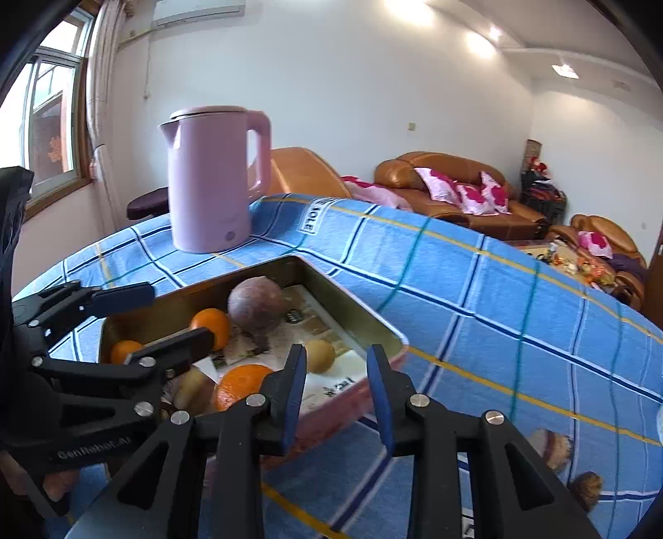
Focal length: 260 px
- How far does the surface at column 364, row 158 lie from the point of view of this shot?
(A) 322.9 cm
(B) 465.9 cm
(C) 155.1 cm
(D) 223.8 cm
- (D) 223.8 cm
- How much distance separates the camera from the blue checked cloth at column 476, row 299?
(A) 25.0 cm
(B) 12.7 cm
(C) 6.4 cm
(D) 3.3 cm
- (A) 25.0 cm
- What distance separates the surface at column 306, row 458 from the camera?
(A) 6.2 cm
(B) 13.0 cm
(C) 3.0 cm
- (B) 13.0 cm
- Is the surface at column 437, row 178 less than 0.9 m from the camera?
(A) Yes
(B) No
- (B) No
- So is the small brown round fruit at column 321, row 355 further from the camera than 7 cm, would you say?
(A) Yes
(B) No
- (A) Yes
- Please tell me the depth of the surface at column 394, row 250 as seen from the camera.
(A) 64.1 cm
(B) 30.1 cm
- (B) 30.1 cm
